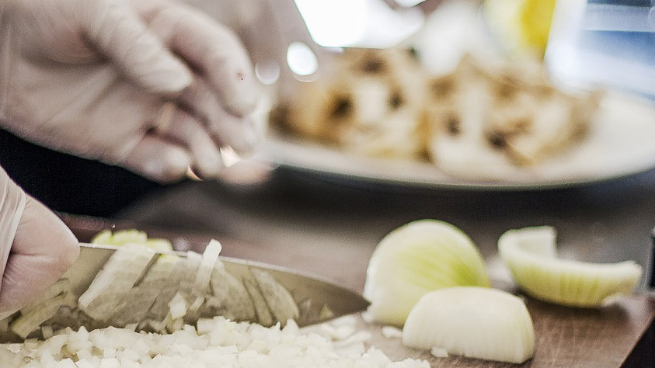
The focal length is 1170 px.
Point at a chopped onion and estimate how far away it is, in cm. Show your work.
Position in the image: (562, 272)
Opposite edges: (498, 249), (631, 293)
Size in the image = √((631 − 498)² + (293 − 249)²) = 140 px
Actual size ≈ 6.7 cm
Distance = focal length × actual size ÷ size in the image = 1170 × 6.7 ÷ 140 = 56.0 cm
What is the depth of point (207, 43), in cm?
59.1
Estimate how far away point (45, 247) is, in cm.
44.9
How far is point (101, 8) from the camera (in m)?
0.567
